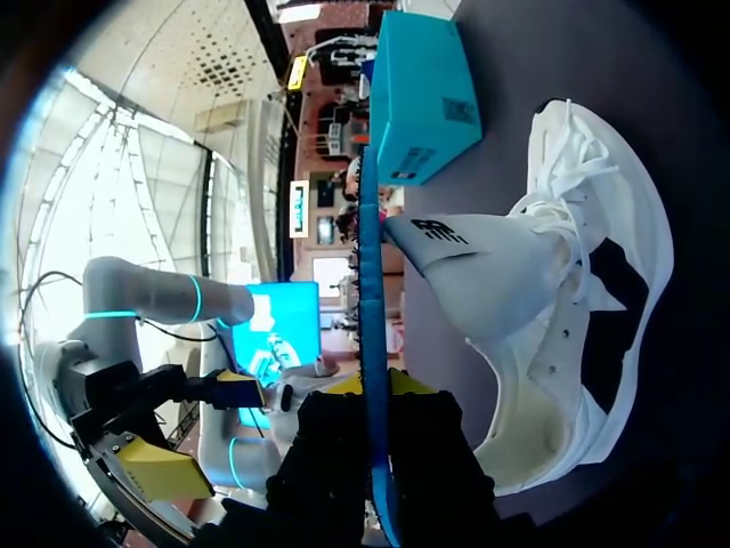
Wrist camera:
the insole at pixel column 374, row 297–pixel column 470, row 121 distance: 0.33m
distance from camera to the insole at pixel column 374, row 297: 0.08m
relative depth pixel column 290, row 98 wrt pixel column 562, row 208: 5.08m
